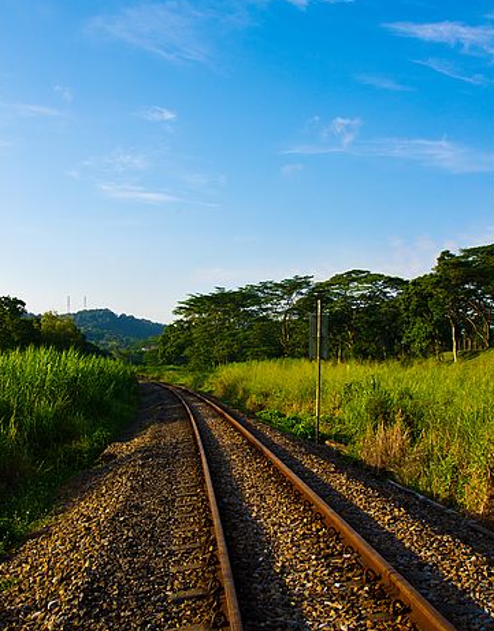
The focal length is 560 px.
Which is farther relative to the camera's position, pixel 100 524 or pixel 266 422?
pixel 266 422

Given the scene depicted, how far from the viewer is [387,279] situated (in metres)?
50.3

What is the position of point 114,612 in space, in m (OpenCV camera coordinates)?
(-0.95, 2.12, 4.07)

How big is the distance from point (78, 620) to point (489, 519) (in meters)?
4.66

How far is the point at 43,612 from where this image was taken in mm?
4206

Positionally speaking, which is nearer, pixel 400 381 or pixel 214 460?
pixel 214 460

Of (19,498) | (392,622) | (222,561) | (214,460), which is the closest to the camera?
(392,622)

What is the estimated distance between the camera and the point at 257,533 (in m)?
5.75

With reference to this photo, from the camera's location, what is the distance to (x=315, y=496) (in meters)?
6.61

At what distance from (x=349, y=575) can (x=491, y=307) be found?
4435cm

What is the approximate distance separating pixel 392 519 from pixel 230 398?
20.0 meters

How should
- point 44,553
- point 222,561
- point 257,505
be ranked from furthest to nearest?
point 257,505
point 44,553
point 222,561

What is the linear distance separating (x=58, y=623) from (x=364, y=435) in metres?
8.27

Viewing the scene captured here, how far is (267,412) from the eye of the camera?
58.4ft

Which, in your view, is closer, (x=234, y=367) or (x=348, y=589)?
(x=348, y=589)

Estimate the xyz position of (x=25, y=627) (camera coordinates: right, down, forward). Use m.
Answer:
(-1.55, 2.19, 4.02)

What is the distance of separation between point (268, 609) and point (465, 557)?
1937 mm

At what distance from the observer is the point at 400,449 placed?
9623 millimetres

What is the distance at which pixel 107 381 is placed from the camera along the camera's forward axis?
807 inches

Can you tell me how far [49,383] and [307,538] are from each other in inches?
356

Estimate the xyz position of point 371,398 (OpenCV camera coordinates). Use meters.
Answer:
(2.63, 1.77, 11.81)

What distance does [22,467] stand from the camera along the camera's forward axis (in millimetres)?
9226

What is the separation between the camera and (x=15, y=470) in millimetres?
9072
